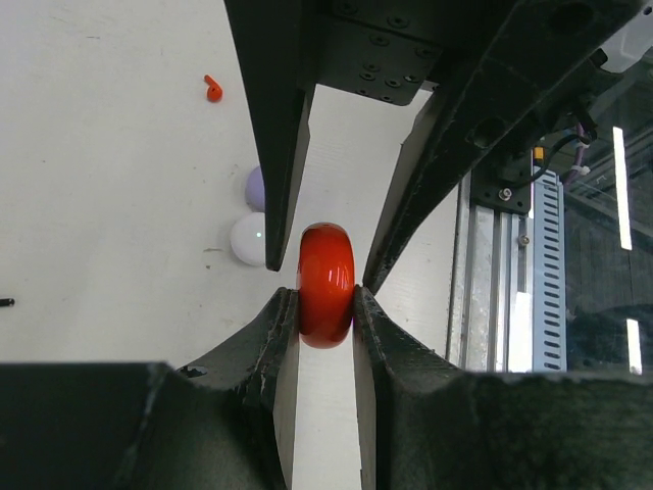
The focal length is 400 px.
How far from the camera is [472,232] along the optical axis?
430mm

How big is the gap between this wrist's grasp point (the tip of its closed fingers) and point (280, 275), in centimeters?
22.5

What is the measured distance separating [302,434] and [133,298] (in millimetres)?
183

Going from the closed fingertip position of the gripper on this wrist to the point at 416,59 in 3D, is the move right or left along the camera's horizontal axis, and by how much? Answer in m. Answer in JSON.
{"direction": "right", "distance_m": 0.029}

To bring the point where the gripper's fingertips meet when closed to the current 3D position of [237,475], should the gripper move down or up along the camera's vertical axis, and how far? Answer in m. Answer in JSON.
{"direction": "down", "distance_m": 0.017}

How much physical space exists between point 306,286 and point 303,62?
70 mm

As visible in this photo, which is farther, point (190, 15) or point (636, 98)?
point (636, 98)

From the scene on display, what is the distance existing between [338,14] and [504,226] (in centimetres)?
38.2

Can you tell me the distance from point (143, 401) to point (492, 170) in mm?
474

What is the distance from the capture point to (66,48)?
0.403 metres

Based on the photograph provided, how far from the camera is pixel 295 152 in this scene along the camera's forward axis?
0.124 metres

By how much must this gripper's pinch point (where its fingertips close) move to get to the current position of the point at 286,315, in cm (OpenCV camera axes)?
(-1.1, 0.1, -3.7)

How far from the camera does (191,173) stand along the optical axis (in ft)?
1.265

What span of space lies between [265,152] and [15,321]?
1.026 ft

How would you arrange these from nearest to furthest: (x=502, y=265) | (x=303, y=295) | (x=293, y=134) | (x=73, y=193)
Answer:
(x=293, y=134)
(x=303, y=295)
(x=73, y=193)
(x=502, y=265)

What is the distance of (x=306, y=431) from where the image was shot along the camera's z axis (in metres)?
0.331

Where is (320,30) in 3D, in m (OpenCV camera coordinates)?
(-0.002, -0.068, 0.123)

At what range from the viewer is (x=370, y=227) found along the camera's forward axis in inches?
15.93

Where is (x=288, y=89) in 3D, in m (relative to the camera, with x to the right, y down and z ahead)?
(-0.010, -0.043, 0.107)

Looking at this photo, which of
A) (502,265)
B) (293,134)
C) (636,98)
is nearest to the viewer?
(293,134)

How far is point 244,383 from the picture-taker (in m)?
0.062

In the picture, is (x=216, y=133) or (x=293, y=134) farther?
(x=216, y=133)

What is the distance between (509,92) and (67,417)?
0.105m

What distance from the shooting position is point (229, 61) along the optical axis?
1.431ft

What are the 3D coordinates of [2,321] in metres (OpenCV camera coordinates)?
(-0.258, 0.057, 0.314)

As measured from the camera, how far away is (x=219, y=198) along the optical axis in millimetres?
383

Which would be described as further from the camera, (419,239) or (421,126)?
(419,239)
